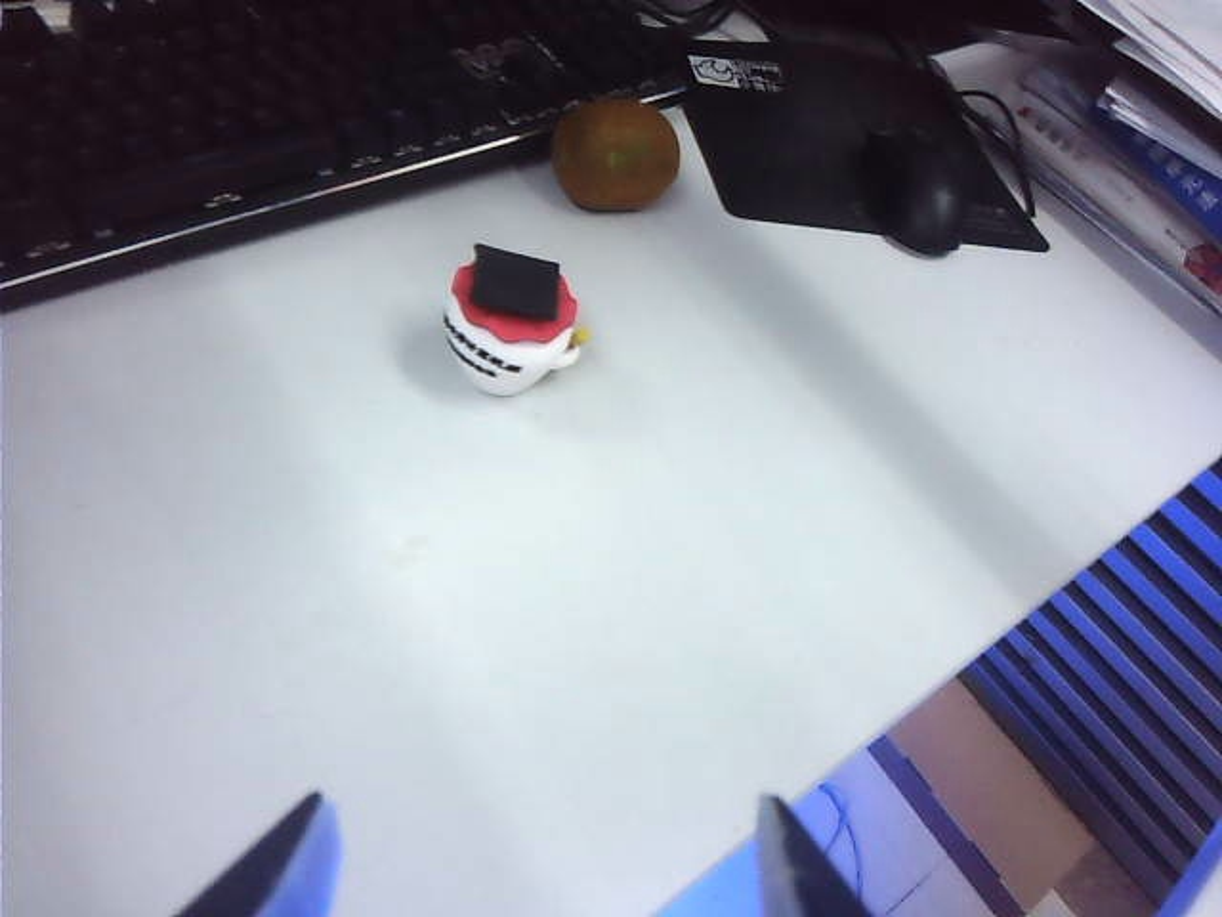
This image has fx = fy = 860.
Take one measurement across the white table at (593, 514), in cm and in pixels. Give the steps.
True size ~ 51.3 cm
Edge pixels: (14, 522), (1156, 507)
Size in the image = sqrt((1156 - 14)**2 + (522 - 507)**2) = 1142 px
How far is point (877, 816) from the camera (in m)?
1.102
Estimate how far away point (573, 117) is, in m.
0.462
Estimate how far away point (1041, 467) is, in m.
0.456
